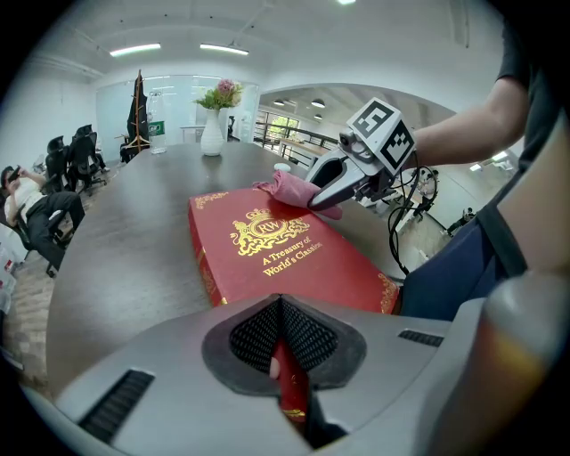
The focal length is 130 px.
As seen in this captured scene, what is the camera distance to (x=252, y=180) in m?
0.389

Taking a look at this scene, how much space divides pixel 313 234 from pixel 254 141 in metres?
5.593

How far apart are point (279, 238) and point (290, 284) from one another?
60 mm

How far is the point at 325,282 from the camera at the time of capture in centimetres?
12.6

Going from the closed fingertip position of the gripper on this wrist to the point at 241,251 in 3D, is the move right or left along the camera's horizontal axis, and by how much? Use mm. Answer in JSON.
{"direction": "left", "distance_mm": 50}

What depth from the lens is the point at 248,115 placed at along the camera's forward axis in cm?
384.7

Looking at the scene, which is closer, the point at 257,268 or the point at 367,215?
the point at 257,268

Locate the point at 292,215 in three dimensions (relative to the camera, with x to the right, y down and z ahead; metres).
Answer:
(0.015, -0.018, 0.203)

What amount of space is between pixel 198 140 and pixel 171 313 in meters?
4.469

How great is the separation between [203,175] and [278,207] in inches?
11.68

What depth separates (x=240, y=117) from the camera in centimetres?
388.4

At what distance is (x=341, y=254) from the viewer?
16.0cm

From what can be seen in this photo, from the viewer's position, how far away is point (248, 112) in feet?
12.420

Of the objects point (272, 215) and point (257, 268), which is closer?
point (257, 268)

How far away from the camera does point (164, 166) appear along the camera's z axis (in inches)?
14.69

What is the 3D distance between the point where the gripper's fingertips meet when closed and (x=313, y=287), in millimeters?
25

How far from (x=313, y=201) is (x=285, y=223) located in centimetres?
6.8

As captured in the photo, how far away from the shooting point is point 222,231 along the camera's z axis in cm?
14.9

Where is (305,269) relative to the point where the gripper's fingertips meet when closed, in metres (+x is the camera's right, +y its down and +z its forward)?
(0.017, -0.009, 0.026)

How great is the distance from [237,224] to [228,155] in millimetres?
574

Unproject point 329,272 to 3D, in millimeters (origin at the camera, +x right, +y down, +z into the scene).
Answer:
(50, 49, 136)

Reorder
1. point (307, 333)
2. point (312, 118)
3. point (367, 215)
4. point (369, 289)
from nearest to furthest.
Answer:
point (307, 333), point (369, 289), point (367, 215), point (312, 118)

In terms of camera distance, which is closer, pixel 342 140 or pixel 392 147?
pixel 392 147

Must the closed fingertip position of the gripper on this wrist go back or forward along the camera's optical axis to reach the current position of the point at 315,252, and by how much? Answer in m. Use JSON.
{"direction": "forward", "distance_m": 0.046}

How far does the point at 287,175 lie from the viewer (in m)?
0.201

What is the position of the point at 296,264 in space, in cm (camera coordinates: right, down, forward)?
(1.4, 4.0, 13.8)

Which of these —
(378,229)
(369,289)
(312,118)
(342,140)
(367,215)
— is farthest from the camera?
(312,118)
